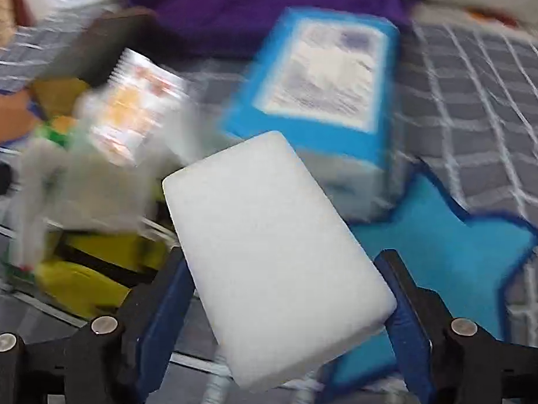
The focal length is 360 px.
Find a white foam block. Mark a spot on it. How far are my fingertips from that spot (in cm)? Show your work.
Where the fingertips would meet: pixel (287, 262), depth ≈ 12.9 cm
White foam block: pixel (288, 289), depth ≈ 9.3 cm
Forward = object depth - fingertip depth = 9.3 - 12.9 = -3.6 cm
Right of the fingertips ≈ 0.0 cm
Down from the fingertips ≈ -0.3 cm
Total distance = √(forward² + right² + down²) = √((-3.6)² + 0.0² + (-0.3)²) = 3.6 cm
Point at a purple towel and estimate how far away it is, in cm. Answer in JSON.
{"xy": [223, 11], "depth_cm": 40.3}
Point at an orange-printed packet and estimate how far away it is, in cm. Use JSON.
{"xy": [142, 93], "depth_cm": 19.1}
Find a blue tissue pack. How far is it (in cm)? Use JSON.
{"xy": [317, 85], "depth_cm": 20.6}
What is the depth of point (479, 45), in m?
0.355
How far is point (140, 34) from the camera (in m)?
0.296
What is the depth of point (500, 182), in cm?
21.1
